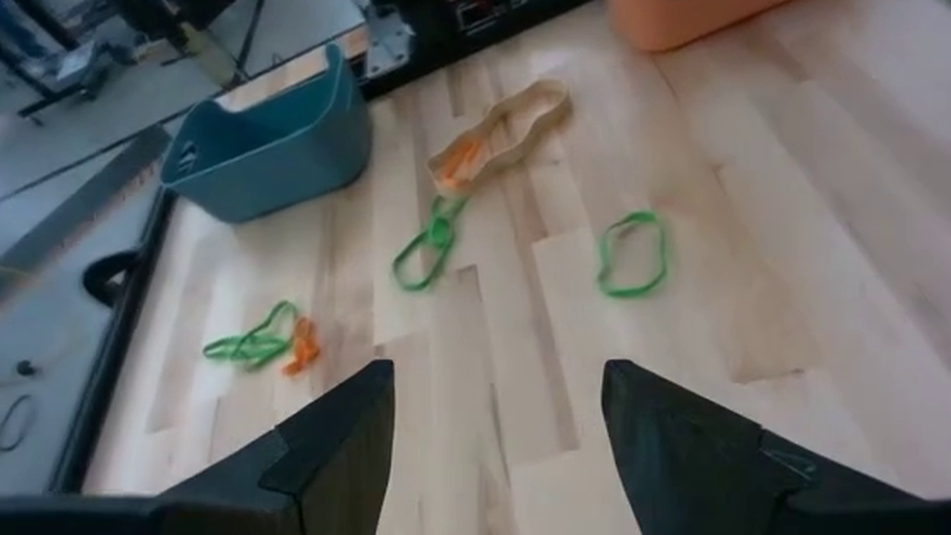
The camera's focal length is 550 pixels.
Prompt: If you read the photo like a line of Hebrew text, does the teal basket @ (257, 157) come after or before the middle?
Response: After

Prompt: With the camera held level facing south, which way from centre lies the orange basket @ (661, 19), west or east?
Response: West

